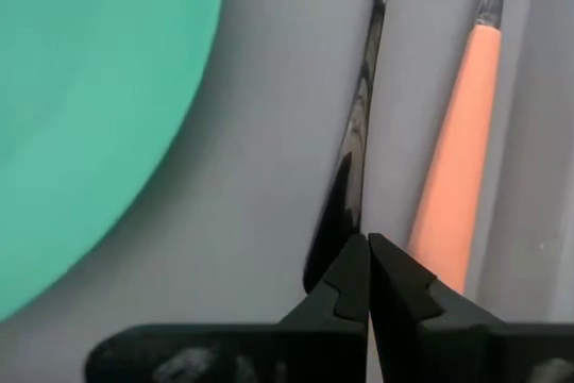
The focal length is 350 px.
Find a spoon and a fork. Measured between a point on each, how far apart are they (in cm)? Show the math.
Spoon: pixel (360, 127), depth: about 11.2 cm
Fork: pixel (456, 160), depth: about 10.8 cm
Difference across the image: about 3.2 cm
Depth difference = 11.2 - 10.8 = 0.4 cm
Total distance = sqrt(difference across the image^2 + depth difference^2) = sqrt(3.2^2 + 0.4^2) = 3.2 cm
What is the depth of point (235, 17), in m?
0.12
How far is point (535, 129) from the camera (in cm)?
11.6
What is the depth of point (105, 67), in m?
0.10
